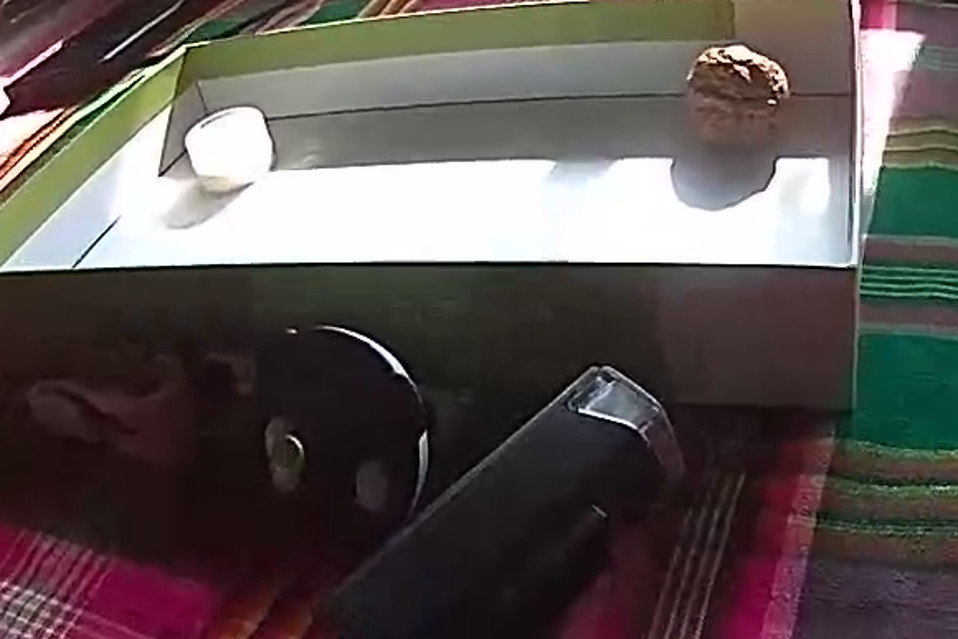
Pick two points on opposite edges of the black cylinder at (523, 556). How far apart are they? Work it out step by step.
Actual size ≈ 2.7 cm
Endpoints: (452, 484), (567, 601)
Size in pixels = √((567 - 452)² + (601 - 484)²) = 164 px
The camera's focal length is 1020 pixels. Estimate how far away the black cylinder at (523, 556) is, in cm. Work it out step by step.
Depth = focal length × actual size / size in pixels = 1020 × 2.7 / 164 = 16.8 cm
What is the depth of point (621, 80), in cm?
31.5
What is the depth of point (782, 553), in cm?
17.9
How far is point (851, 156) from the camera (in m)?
0.26
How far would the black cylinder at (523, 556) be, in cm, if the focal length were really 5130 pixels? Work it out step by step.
Depth = focal length × actual size / size in pixels = 5130 × 2.7 / 164 = 84.5 cm
